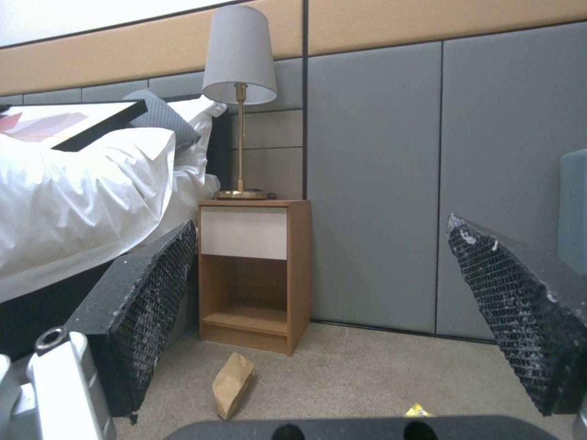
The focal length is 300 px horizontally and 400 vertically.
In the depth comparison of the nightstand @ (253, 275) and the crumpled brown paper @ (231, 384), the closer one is the crumpled brown paper.
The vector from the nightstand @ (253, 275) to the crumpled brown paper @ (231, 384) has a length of 0.624 metres.
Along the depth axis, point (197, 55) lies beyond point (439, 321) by 0.256 metres.
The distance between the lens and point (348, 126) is 1.266 metres.
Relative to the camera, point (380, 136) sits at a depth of 1.231 metres.
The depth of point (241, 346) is 1.127 metres.
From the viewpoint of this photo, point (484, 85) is 1.117 metres away.
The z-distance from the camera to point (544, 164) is 1.073 metres.
